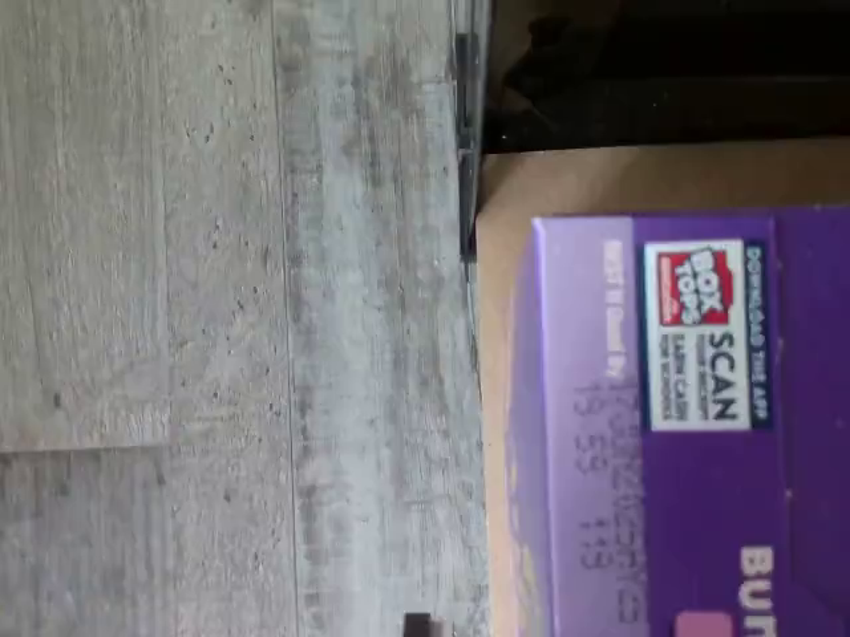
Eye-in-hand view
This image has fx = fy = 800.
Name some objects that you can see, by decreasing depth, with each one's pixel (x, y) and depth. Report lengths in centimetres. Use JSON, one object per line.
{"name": "brown cardboard box", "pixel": [515, 189], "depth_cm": 30.8}
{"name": "black plastic object", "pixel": [658, 70], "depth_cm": 24.1}
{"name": "purple cardboard box", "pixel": [678, 445], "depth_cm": 10.4}

